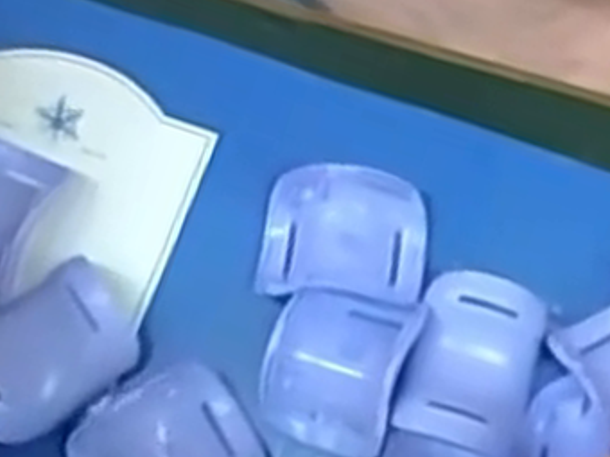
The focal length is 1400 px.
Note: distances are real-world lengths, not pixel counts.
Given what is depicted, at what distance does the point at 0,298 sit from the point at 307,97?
0.09 meters

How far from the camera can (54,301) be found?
32.9 centimetres

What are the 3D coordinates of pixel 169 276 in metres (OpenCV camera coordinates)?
(-0.032, 0.011, 0.338)

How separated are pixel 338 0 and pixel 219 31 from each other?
0.383 feet

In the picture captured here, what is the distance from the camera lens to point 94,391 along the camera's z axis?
0.33 metres

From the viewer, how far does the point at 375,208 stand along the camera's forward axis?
1.076 ft

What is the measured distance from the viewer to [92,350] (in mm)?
327

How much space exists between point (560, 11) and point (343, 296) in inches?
5.41

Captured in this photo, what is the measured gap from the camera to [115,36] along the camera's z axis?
35.4 centimetres

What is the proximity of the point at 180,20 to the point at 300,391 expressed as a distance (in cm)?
10.0

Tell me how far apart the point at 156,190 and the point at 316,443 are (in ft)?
0.24

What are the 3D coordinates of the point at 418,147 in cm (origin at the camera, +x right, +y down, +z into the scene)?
(2.8, -2.0, 34.5)

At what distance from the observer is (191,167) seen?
343 millimetres

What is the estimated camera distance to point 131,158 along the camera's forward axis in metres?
0.35

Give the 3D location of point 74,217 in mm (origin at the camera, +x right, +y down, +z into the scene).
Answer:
(-55, -3, 346)

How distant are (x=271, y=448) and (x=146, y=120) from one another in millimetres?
85

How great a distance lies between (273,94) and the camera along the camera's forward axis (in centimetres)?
34.8

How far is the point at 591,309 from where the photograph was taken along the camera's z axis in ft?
1.06
